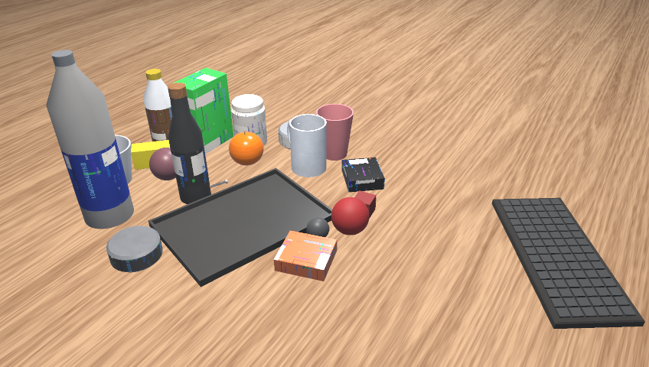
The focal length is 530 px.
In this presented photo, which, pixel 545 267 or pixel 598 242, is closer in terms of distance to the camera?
pixel 545 267

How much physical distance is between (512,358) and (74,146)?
73.5cm

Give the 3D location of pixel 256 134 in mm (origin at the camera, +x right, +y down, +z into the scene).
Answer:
(-148, -108, 1149)

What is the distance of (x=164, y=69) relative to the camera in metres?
1.557

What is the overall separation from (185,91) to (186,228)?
0.793 feet

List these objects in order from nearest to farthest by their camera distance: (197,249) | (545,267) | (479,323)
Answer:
1. (479,323)
2. (545,267)
3. (197,249)

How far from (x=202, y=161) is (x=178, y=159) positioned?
1.71 inches

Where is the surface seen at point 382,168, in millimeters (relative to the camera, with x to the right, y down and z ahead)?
(122, -31, 1110)

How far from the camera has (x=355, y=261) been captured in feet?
2.874

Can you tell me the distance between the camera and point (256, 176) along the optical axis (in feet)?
3.488

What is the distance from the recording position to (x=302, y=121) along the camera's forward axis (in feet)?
3.570

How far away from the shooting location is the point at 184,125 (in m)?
0.922

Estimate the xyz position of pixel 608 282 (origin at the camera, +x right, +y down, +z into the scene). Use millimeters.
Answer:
(435, 152, 810)

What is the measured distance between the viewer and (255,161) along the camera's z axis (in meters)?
1.103

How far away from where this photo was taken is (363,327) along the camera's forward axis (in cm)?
76.1

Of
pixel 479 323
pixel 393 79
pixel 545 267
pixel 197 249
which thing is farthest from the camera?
pixel 393 79

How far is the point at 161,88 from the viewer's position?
109.1cm

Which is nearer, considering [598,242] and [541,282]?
[541,282]

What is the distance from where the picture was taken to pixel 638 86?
4.749 feet

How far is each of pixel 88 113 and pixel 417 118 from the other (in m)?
0.763

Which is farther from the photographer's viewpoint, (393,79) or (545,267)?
(393,79)

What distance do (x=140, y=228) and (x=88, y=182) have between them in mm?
118

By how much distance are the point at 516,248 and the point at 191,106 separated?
26.96 inches
